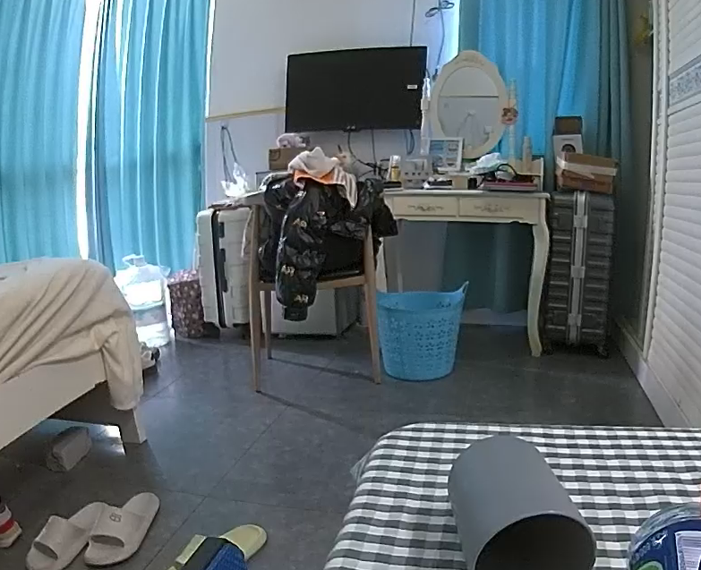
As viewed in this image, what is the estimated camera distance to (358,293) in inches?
109.01

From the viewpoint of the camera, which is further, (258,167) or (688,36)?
(258,167)

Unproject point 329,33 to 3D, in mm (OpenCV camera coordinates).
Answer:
(-174, -1365, 2783)

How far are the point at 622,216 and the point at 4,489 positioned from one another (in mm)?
2600

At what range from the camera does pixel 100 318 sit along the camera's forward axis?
1.48 m

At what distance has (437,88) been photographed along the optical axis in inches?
101.79

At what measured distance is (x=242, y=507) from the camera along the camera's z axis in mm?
1277

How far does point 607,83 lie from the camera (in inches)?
93.01

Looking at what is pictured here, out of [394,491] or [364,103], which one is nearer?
[394,491]

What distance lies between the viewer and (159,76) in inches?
127.68

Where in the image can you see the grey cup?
[523,537]

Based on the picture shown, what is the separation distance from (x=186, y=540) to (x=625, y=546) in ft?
3.59

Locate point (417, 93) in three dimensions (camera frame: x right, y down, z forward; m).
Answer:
(0.295, -0.969, 2.652)

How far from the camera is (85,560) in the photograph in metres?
1.04

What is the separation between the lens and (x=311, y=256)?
1755 millimetres

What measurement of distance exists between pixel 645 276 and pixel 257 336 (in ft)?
4.98

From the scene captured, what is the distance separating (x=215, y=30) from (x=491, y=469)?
3.31 m

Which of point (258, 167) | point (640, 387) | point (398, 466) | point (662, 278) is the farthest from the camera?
point (258, 167)
